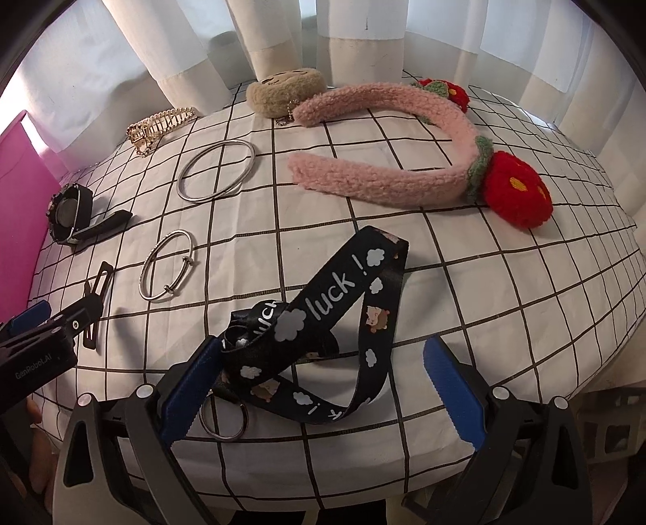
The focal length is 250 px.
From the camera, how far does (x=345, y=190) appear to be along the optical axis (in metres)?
0.148

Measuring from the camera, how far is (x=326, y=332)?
0.320 feet

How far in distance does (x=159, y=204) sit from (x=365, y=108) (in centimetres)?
21.0

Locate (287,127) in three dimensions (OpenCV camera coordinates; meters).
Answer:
(-0.034, -0.135, 0.197)

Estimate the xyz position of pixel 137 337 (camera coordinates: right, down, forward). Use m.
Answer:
(-0.121, 0.040, 0.123)

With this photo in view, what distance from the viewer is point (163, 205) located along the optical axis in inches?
6.54

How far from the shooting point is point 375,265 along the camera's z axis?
0.103m

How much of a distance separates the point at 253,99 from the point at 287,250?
6.11 inches

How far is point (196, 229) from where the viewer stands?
15.3 cm

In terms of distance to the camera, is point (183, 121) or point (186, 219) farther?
point (183, 121)

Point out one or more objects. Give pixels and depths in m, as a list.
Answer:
- black lanyard (323,315): 0.096 m

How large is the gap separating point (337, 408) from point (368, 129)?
0.685 ft

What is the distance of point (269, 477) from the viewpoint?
0.299 ft

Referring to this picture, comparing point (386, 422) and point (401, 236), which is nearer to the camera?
point (386, 422)

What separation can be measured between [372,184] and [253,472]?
17.1cm

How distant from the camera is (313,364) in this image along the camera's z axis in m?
0.116

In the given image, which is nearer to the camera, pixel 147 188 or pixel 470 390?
pixel 470 390

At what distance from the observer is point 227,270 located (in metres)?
0.139
